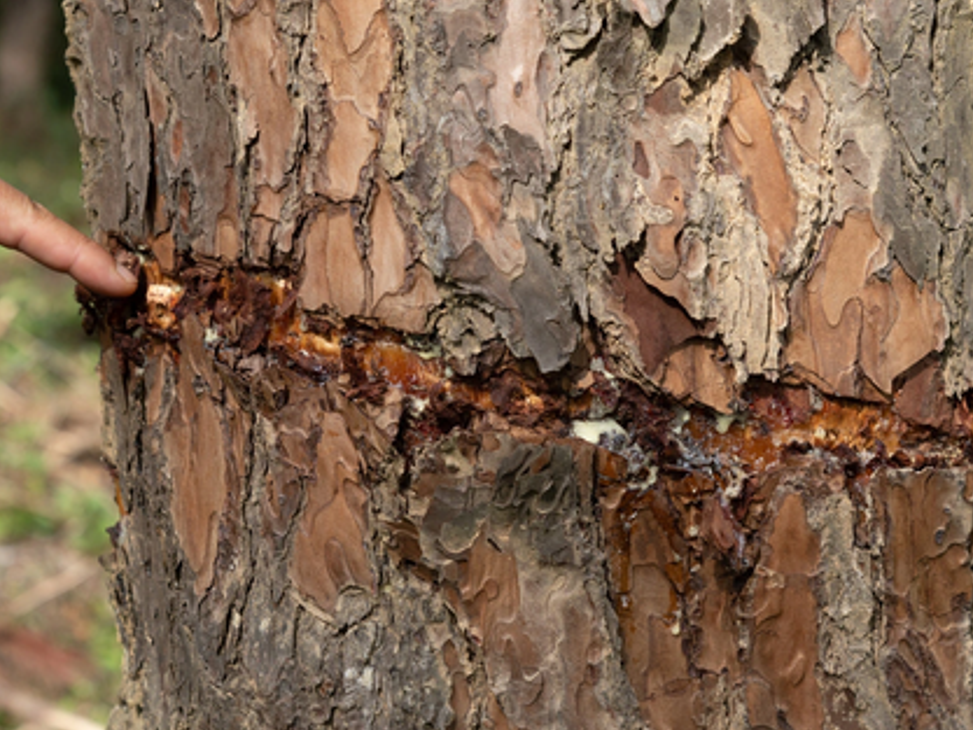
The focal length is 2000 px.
Q1. what is distance of the horizontal cut in bark located at x=530, y=397 to the camera
Use centimetres.
A1. 84.7 cm.

Q2. What is the depth value of the spot at x=778, y=12 in centimetres?
A2. 82.0 cm.

Q3. Between the horizontal cut in bark located at x=530, y=397 and the spot at x=568, y=92, how far is it in centimetres?
A3. 12.9 cm.

Q4. Compute the depth of the brown bark flake located at x=761, y=166 in camera coordinates. Use centimetres.
A4. 82.5 cm.

